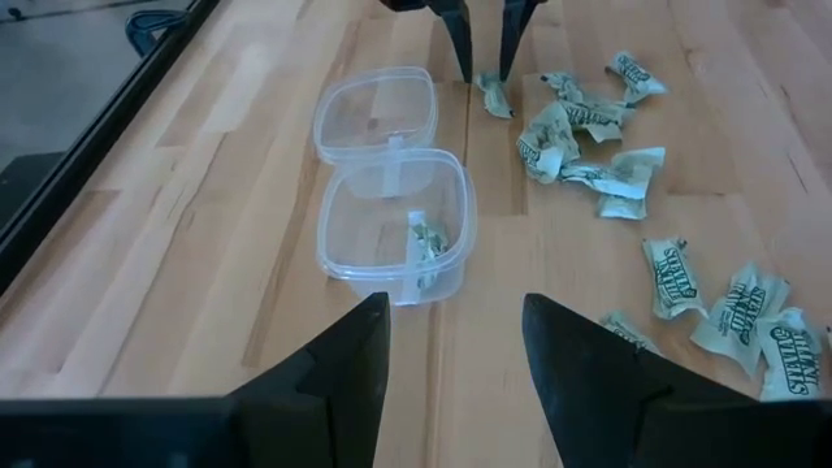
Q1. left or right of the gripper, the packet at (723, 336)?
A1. Right

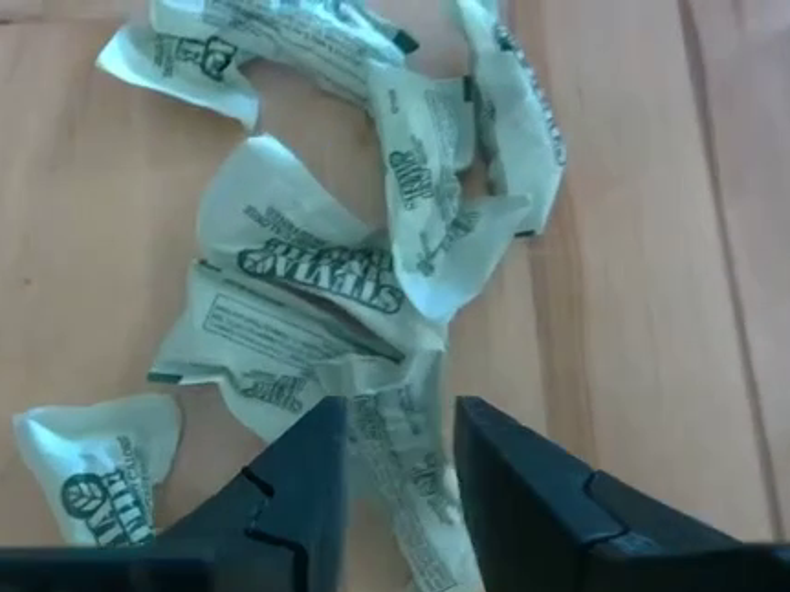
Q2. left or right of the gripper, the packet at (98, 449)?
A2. Left

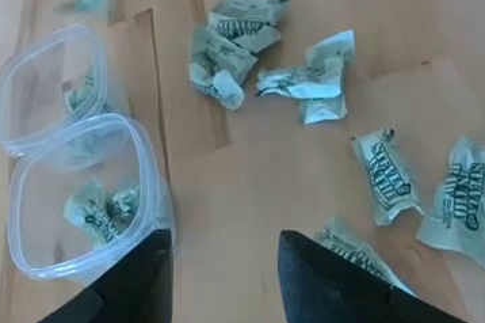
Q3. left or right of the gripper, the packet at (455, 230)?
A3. Right

